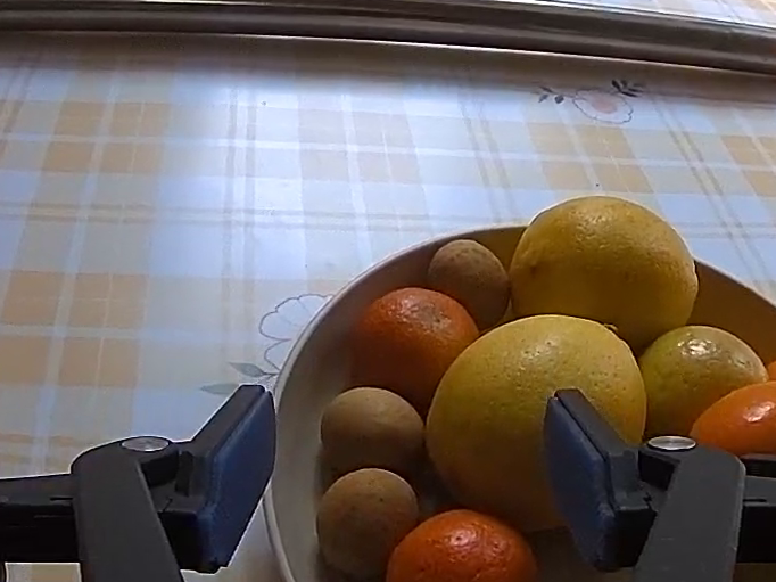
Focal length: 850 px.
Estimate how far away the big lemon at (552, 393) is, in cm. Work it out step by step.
Actual span ≈ 5.9 cm
Edges: (454, 496), (611, 333)
Apparent span = √((611 - 454)² + (496 - 333)²) = 226 px
Depth = focal length × actual span / apparent span = 850 × 5.9 / 226 = 22.2 cm
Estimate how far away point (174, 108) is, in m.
0.363
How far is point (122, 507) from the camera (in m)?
0.086
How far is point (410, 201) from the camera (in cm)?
34.0
